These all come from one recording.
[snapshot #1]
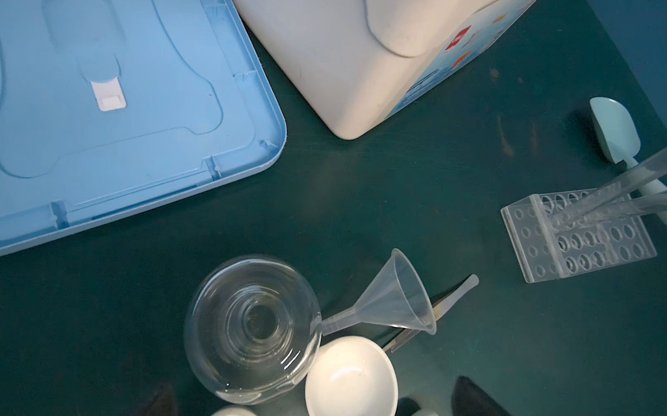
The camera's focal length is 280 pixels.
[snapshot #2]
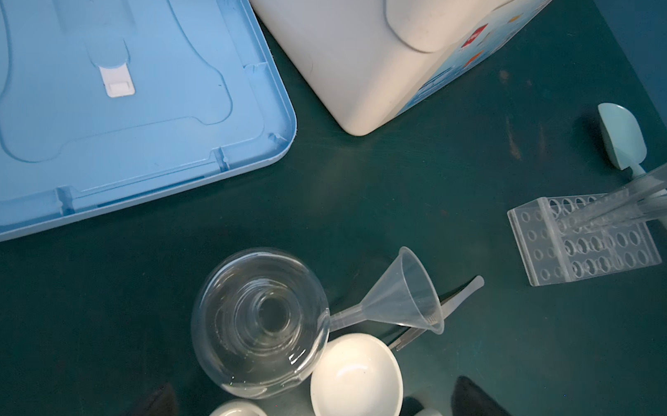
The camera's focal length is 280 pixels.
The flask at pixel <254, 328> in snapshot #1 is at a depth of 6 inches.
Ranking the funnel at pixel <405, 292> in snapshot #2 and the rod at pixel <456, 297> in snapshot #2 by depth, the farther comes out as the rod.
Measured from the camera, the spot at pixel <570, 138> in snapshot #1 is 15 inches away.
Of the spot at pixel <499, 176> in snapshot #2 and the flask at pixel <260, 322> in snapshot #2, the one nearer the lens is the flask at pixel <260, 322> in snapshot #2.
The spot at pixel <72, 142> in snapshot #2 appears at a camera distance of 7 inches.
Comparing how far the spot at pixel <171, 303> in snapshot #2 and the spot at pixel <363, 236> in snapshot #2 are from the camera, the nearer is the spot at pixel <171, 303> in snapshot #2.
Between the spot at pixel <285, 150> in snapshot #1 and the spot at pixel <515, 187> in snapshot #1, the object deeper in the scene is the spot at pixel <515, 187> in snapshot #1.
